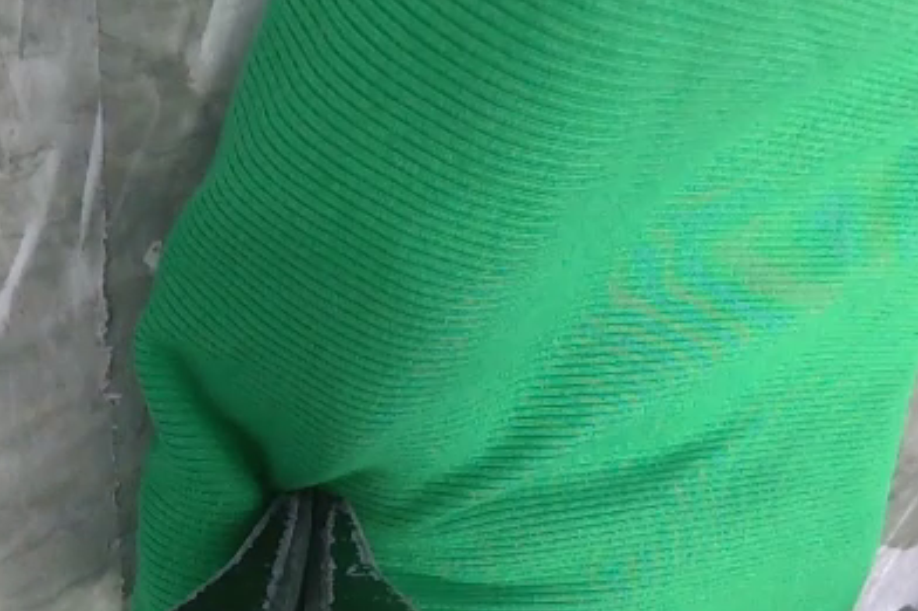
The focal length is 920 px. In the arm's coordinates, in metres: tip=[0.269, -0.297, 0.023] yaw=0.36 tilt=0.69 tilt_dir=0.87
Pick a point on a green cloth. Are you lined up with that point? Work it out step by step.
Green cloth: pixel (556, 256)
Where the gripper would land, going straight down: (274, 472)
Gap right in the picture ~ 0.034 m
Gap up in the picture ~ 0.041 m
Picture right, in the arm's axes = (cos(yaw), sin(yaw)) = (cos(0.36), sin(0.36)) = (0.936, 0.352)
Picture up, in the arm's axes = (-sin(yaw), cos(yaw)) = (-0.352, 0.936)
Move = gap right * picture right + gap up * picture up = 0.034 * (0.936, 0.352) + 0.041 * (-0.352, 0.936) = (0.017, 0.050) m
New position = tip + move = (0.269, -0.297) + (0.017, 0.050) = (0.286, -0.247) m
Distance to move = sqrt(0.017**2 + 0.050**2) = 0.053 m
Lined up (within 0.02 m)? 0.053 >= 0.02, so no
